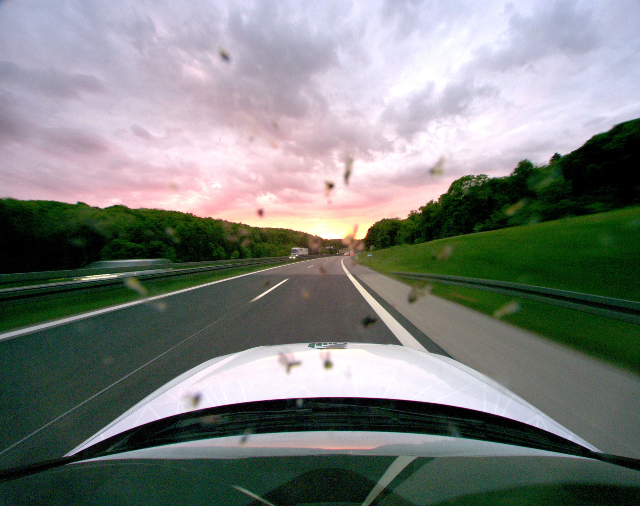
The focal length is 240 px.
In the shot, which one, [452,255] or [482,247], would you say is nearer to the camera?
[482,247]

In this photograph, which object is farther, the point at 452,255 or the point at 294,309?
the point at 452,255

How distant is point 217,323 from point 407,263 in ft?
57.0

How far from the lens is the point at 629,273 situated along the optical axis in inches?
225

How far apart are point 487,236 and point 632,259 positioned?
8686 mm

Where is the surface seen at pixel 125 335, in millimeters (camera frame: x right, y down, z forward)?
(-4001, 1658, 4807)

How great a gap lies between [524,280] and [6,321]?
14333mm

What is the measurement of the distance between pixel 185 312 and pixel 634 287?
35.6 feet

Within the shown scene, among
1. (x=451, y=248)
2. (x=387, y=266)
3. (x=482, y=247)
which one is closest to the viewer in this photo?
(x=482, y=247)

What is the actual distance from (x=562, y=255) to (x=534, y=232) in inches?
147

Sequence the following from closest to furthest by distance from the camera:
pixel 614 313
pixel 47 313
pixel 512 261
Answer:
pixel 614 313, pixel 47 313, pixel 512 261

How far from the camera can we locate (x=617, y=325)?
3.76 m

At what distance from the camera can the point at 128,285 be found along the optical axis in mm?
8667

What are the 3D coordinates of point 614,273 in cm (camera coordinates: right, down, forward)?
(732, 54, 604)

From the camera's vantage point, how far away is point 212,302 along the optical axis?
7956 mm

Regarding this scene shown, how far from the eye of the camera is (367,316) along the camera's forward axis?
5.96 meters

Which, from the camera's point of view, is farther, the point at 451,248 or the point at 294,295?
the point at 451,248

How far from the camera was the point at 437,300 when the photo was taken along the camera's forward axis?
292 inches

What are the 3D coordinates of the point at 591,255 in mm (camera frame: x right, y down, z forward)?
(7713, 122, 6926)

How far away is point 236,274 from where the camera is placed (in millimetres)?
18243

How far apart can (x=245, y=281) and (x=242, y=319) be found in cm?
884

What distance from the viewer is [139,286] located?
916cm

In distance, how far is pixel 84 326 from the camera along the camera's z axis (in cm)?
542
